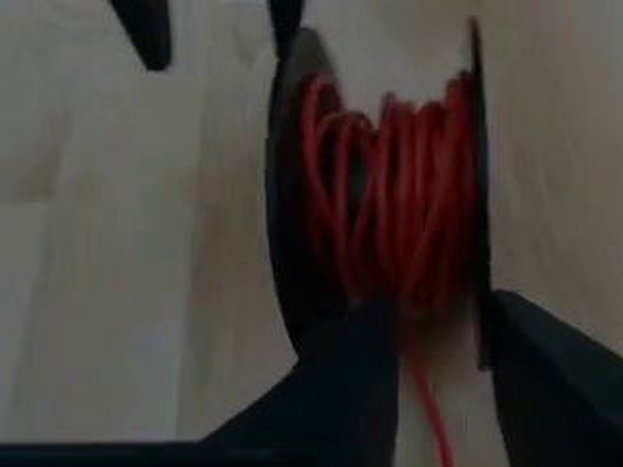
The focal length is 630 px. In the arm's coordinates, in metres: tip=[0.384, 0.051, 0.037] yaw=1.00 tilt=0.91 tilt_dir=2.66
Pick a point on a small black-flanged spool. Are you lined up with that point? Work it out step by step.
Small black-flanged spool: at (316, 285)
Spot straight below the gripper: (449, 371)
Offset right in the picture ≈ -0.022 m
Offset up in the picture ≈ 0.005 m
Picture right, in the arm's axes = (cos(yaw), sin(yaw)) = (cos(1.00), sin(1.00)) = (0.540, 0.841)
Picture up, in the arm's axes = (-sin(yaw), cos(yaw)) = (-0.841, 0.540)
Move = offset right · picture right + offset up · picture up = -0.022 · (0.540, 0.841) + 0.005 · (-0.841, 0.540) = (-0.016, -0.016) m
Goal = tip + move = (0.384, 0.051) + (-0.016, -0.016) = (0.368, 0.035) m
Length of the move = √((-0.016)² + (-0.016)²) = 0.023 m
Lined up (within 0.02 m)? 0.023 ≥ 0.02, so no
